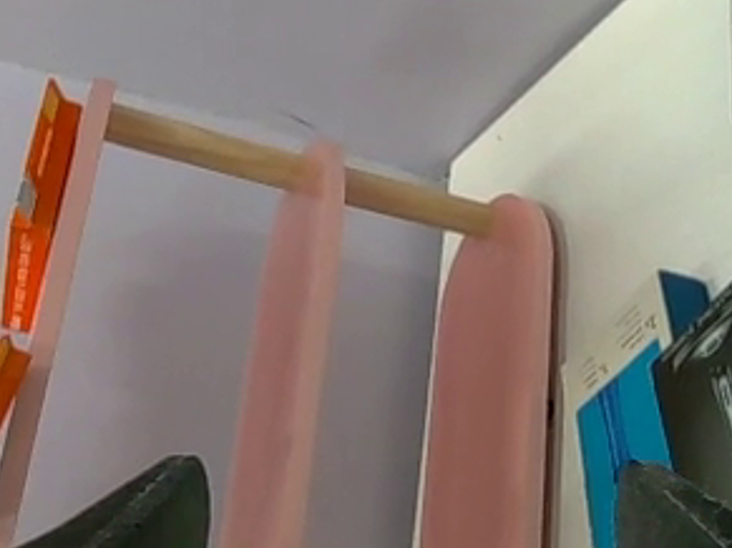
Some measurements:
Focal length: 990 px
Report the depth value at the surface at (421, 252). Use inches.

41.1in.

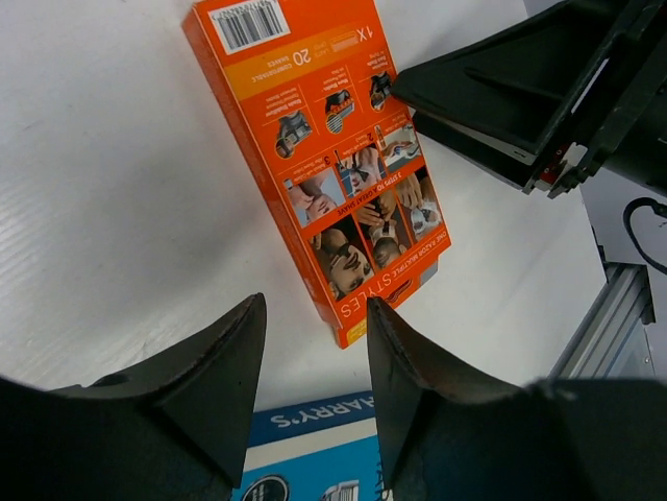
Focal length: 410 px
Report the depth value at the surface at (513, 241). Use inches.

13.8in.

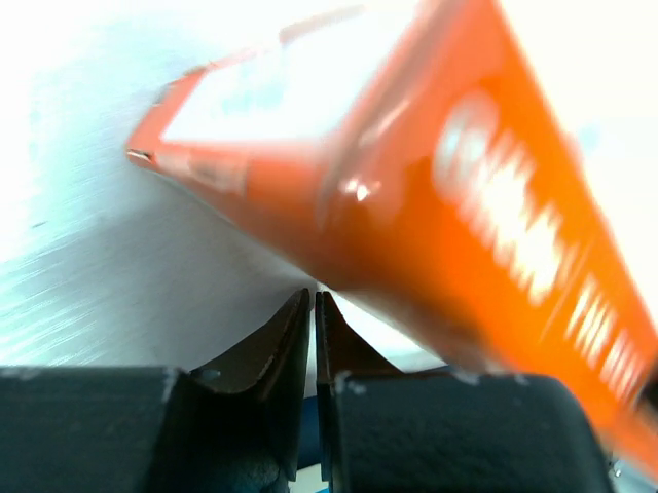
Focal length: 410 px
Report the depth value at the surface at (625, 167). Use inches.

10.1in.

